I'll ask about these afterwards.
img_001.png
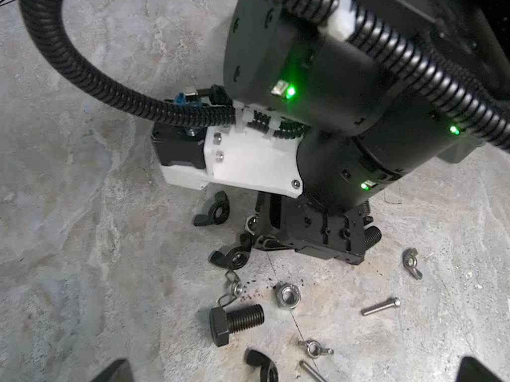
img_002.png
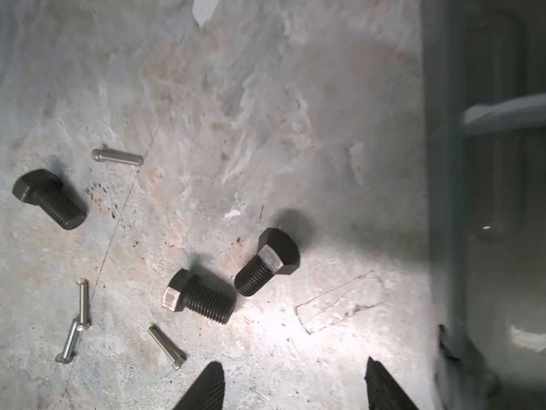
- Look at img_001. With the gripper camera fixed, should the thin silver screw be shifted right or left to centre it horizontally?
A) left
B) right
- A) left
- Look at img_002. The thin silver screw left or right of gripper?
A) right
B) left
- B) left
